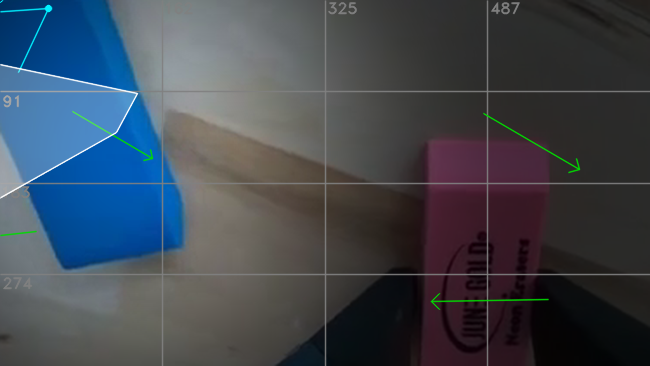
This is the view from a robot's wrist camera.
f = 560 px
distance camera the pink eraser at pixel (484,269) about 9.0 cm
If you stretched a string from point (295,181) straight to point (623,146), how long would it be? about 5.4 cm
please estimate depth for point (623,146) about 8.6 cm
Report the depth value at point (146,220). about 9.3 cm
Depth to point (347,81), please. about 8.7 cm
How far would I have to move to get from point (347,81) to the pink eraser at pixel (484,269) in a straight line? about 3.8 cm
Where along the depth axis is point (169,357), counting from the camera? about 10.7 cm
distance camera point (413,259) about 9.7 cm
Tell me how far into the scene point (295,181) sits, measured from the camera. about 9.3 cm
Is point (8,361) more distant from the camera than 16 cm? no
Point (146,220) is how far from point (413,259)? about 4.3 cm
